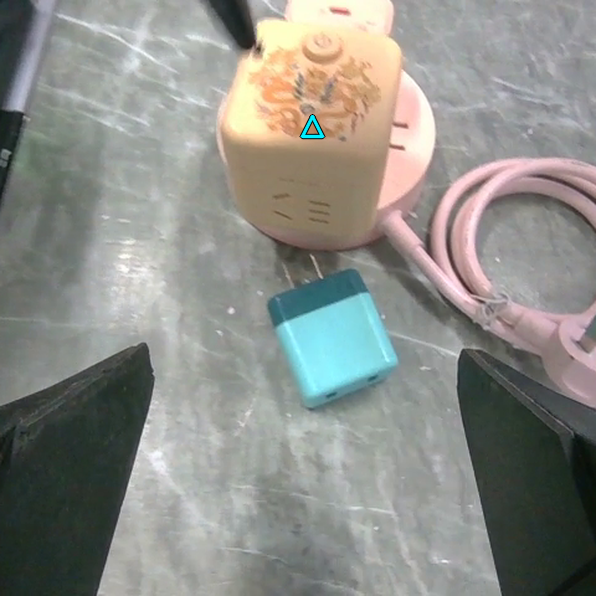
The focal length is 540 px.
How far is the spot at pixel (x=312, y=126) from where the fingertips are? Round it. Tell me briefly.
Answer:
Looks like 8 centimetres.
